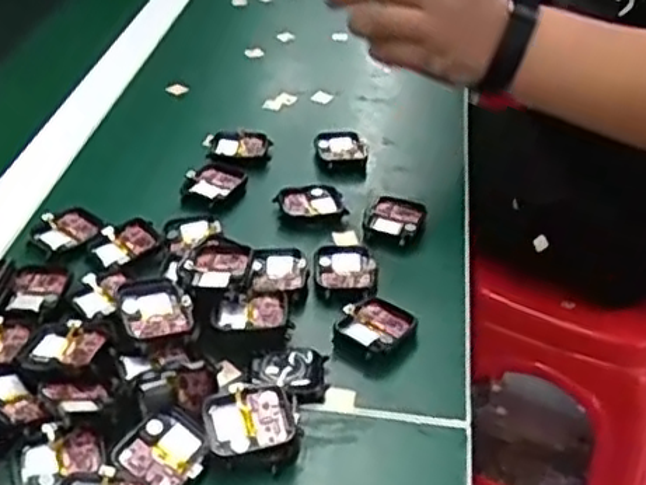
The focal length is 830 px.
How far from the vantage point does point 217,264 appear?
1.600ft

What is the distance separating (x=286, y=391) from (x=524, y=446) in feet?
3.400

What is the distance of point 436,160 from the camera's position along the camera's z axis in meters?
0.637

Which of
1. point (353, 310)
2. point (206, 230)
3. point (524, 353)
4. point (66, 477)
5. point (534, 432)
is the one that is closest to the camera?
point (66, 477)

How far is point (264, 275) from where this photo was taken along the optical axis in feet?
1.686

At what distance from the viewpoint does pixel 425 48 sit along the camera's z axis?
566 millimetres

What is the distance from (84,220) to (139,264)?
0.061 m

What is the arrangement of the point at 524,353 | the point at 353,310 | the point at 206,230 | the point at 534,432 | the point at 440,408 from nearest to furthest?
1. the point at 440,408
2. the point at 353,310
3. the point at 206,230
4. the point at 524,353
5. the point at 534,432

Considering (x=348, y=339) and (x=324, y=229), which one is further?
(x=324, y=229)

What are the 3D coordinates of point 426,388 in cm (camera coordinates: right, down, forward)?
(5.6, 8.0, 45.0)

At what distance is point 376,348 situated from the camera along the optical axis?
0.459m

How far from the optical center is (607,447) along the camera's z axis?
1041 millimetres

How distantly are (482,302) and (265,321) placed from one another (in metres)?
0.595

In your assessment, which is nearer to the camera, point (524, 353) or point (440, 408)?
point (440, 408)

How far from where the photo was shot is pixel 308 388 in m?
0.438

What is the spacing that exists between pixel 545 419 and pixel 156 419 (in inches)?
46.04

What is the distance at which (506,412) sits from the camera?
4.723ft

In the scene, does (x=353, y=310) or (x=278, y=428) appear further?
(x=353, y=310)

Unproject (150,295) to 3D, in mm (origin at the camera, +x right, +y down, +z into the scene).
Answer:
(-97, 30, 464)

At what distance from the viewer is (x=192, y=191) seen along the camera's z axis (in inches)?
22.74

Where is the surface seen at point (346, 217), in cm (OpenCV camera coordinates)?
(1.6, -1.7, 57.0)

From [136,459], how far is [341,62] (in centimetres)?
50.3

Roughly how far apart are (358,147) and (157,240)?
0.177m
